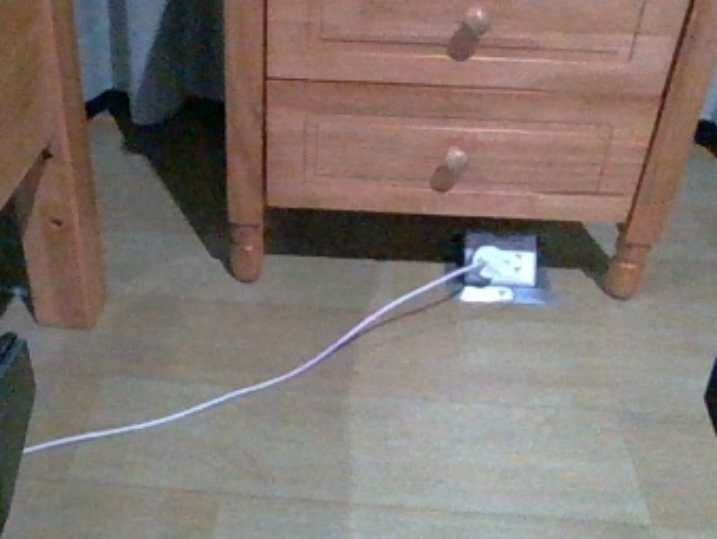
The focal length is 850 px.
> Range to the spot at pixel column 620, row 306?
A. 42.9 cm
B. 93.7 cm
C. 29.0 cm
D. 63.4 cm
B.
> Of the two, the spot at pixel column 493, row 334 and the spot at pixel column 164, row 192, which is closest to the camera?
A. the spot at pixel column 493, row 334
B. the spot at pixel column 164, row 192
A.
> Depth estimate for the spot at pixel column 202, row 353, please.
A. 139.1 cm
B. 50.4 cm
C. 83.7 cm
C.
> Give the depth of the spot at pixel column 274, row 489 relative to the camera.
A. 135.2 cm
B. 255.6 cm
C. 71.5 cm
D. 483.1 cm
C.
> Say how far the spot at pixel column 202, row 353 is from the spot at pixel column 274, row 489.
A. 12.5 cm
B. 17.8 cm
B.
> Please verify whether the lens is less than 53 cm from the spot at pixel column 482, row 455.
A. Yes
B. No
B.
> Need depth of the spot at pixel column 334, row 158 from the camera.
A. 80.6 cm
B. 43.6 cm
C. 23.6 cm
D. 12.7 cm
A.
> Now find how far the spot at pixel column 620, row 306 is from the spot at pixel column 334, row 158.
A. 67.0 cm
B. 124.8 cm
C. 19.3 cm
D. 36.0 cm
D.
